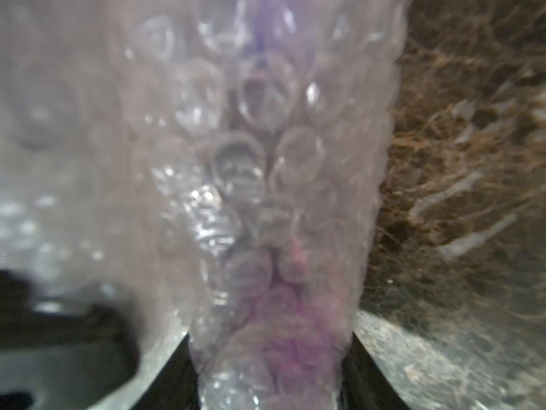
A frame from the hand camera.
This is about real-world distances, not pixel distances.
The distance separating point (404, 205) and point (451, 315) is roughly four centimetres.
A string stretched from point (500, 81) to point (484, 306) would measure seven centimetres.
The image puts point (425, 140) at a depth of eight centimetres.
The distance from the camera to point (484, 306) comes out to eight centimetres.
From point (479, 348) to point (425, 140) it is seven centimetres.
